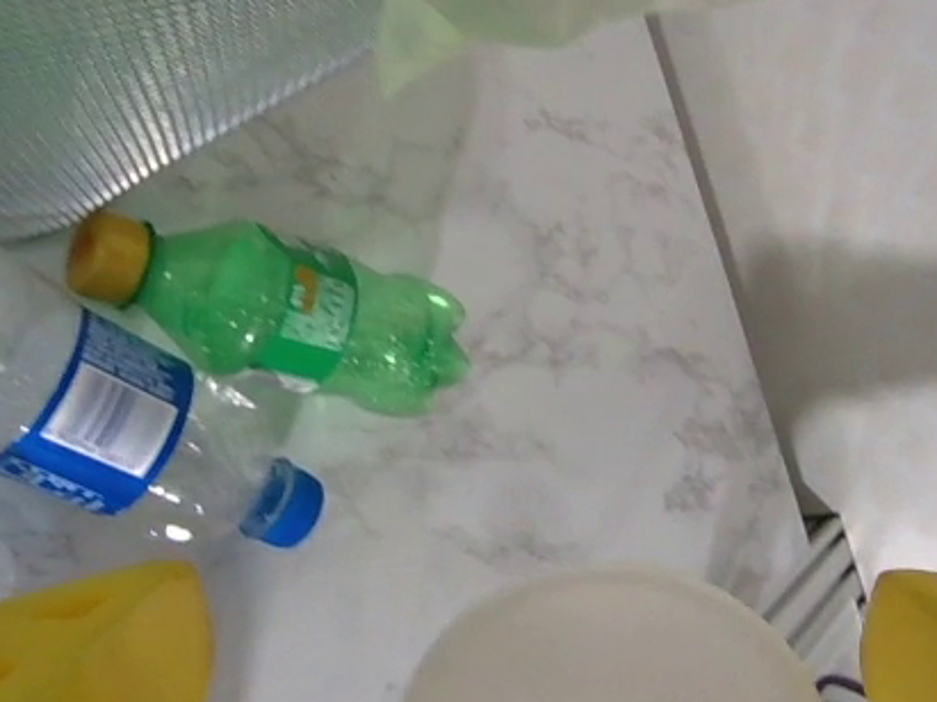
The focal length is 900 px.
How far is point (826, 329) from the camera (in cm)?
75.5
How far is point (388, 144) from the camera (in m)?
0.466
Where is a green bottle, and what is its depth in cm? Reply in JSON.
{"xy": [245, 297], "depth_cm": 31.8}
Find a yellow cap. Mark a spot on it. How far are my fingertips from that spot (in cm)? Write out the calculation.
Where the fingertips would meet: pixel (537, 611), depth ≈ 9.5 cm
Yellow cap: pixel (108, 258), depth ≈ 29.4 cm
Ahead = object depth - fingertip depth = 29.4 - 9.5 = 19.9 cm
Right of the fingertips ≈ -14.0 cm
Down from the fingertips ≈ -5.4 cm
Total distance = sqrt(ahead^2 + right^2 + down^2) = sqrt(19.9^2 + (-14.0)^2 + (-5.4)^2) = 24.9 cm
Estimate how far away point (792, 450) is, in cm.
79.7
